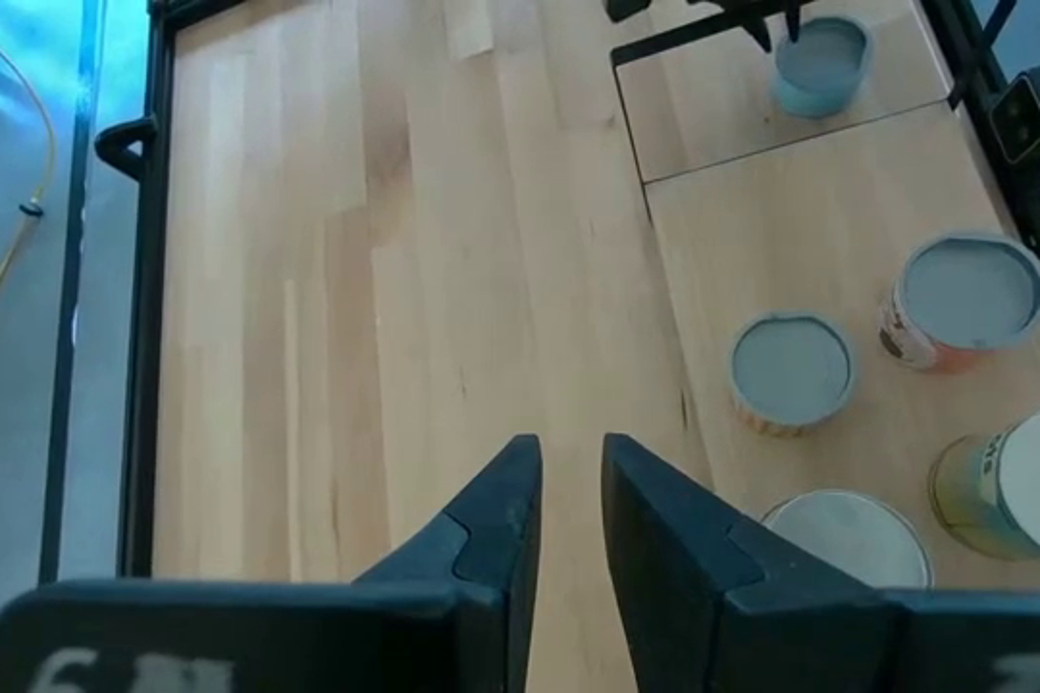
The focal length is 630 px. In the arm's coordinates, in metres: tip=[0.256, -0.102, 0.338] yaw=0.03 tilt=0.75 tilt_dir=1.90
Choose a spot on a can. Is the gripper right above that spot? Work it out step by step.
Can: pixel (963, 307)
Going straight down, the gripper lands at: (663, 554)
Error right in the picture ≈ 0.166 m
Error up in the picture ≈ 0.112 m
Picture right, in the arm's axes = (cos(yaw), sin(yaw)) = (cos(0.03), sin(0.03)) = (1.000, 0.030)
Picture up, in the arm's axes = (-sin(yaw), cos(yaw)) = (-0.030, 1.000)
Move = error right × picture right + error up × picture up = 0.166 × (1.000, 0.030) + 0.112 × (-0.030, 1.000) = (0.163, 0.117) m
Target = tip + move = (0.256, -0.102) + (0.163, 0.117) = (0.419, 0.015) m
Distance to move = √(0.163² + 0.117²) = 0.201 m
Lined up (within 0.02 m)? 0.201 ≥ 0.02, so no
